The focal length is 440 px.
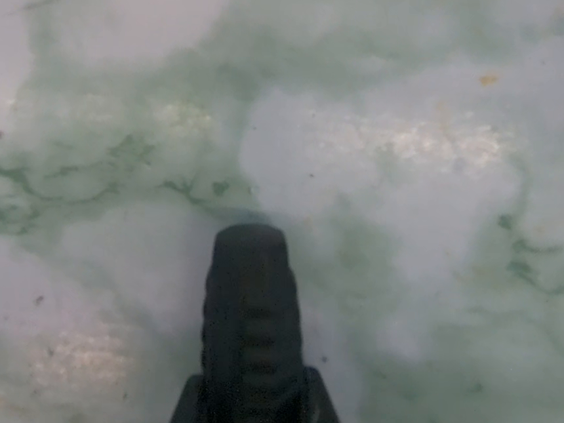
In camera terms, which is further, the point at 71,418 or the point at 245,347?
the point at 71,418

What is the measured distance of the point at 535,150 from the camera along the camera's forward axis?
0.099 meters

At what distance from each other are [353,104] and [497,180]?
3.4 centimetres

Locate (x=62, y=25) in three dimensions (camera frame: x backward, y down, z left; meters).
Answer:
(-0.083, -0.036, 0.045)

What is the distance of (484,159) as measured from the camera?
98 mm

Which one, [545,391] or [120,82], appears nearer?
[120,82]

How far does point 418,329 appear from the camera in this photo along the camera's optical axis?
10.7 centimetres

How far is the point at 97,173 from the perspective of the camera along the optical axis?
91 millimetres

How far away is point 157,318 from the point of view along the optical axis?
0.100 metres

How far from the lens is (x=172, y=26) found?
0.085m

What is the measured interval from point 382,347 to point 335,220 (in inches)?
1.16

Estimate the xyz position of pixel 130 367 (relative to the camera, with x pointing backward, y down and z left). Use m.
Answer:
(-0.103, 0.033, 0.035)

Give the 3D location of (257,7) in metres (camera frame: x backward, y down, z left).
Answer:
(-0.086, -0.039, 0.005)

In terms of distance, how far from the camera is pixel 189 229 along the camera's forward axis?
0.096 metres

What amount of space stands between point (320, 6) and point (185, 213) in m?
0.050

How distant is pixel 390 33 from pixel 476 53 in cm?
1.8

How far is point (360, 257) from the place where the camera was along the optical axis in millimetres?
101

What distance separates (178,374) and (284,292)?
3.8 cm

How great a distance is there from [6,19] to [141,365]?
3.02 inches

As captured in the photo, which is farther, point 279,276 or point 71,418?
point 71,418

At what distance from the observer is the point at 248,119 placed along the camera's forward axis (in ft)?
0.300
